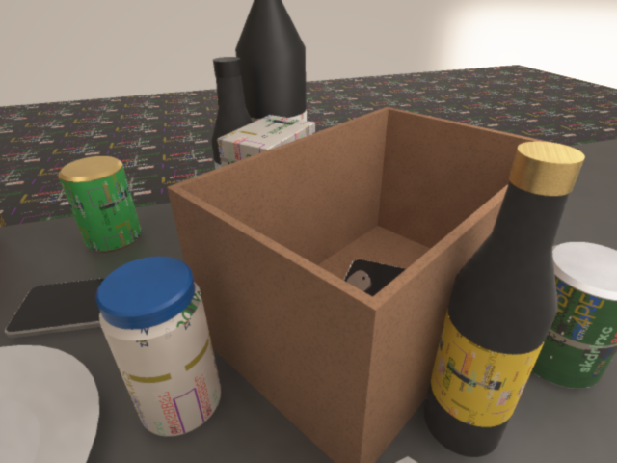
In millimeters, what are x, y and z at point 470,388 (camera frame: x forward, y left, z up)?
(263, -108, -104)

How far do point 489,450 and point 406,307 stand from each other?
0.542ft

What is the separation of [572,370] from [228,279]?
294 millimetres

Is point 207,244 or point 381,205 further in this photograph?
point 381,205

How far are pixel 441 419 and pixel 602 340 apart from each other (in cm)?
14.2

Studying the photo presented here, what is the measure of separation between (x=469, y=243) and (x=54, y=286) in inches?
17.79

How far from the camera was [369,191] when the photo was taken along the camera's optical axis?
52.3 cm

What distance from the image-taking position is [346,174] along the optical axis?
47.0 centimetres

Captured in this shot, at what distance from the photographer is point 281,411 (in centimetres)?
33.2

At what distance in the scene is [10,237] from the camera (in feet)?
1.86

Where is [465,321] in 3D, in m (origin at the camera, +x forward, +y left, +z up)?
(0.245, -0.097, -0.056)

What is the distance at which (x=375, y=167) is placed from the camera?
0.51 m

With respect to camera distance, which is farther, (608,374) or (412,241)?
(412,241)

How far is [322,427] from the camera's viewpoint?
0.29 meters

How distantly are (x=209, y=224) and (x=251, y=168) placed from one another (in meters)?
0.09

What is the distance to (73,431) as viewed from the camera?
0.31 meters

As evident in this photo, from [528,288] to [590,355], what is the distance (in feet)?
0.53

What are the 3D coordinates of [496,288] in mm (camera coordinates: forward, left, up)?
(226, -107, -33)

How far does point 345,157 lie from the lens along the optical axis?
1.498 feet

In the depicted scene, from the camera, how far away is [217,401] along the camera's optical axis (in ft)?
1.09

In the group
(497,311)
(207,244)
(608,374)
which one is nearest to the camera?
(497,311)

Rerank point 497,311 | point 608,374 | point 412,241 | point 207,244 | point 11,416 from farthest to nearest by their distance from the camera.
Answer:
point 412,241 > point 608,374 > point 11,416 > point 207,244 > point 497,311

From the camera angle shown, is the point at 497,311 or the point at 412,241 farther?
the point at 412,241
